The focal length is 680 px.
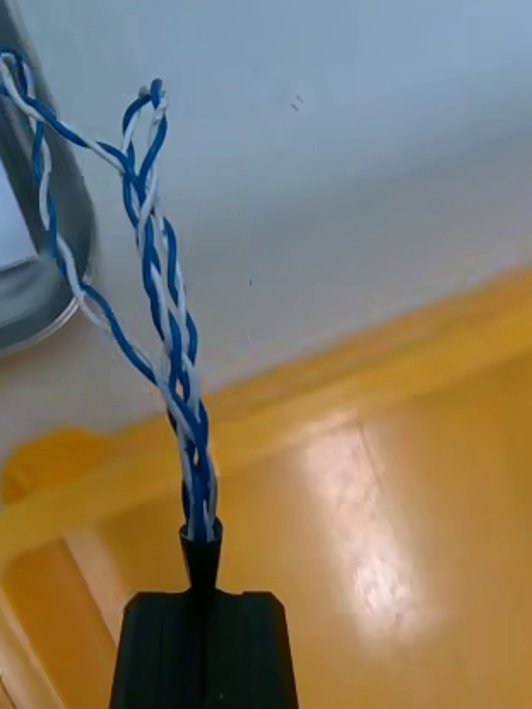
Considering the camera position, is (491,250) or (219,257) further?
(491,250)

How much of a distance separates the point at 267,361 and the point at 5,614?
0.133 m

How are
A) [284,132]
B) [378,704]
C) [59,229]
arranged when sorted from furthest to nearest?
[378,704] > [284,132] > [59,229]

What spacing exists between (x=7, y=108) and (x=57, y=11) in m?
0.038

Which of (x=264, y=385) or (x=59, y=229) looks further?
(x=264, y=385)

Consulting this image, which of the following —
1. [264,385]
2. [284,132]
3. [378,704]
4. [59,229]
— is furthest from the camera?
[378,704]

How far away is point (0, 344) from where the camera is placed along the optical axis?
0.739 feet

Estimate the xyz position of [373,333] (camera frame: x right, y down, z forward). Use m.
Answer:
(0.044, -0.009, 0.287)

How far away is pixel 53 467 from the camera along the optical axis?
0.822 ft

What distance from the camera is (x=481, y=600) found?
0.346 metres

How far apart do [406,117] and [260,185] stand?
6.4 centimetres

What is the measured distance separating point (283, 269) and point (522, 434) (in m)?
0.139

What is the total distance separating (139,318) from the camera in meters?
0.264

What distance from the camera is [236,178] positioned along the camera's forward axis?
0.255m

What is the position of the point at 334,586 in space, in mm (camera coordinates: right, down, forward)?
(30, 105, 323)

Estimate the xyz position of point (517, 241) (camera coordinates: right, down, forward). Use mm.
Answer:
(106, -48, 292)

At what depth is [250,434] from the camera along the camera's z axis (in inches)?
8.50

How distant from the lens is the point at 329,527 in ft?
1.026

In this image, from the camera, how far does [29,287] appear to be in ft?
0.757

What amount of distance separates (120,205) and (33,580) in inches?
5.48

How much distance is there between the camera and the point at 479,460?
32.1cm

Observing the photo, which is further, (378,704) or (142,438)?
(378,704)

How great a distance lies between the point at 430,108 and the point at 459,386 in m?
0.120
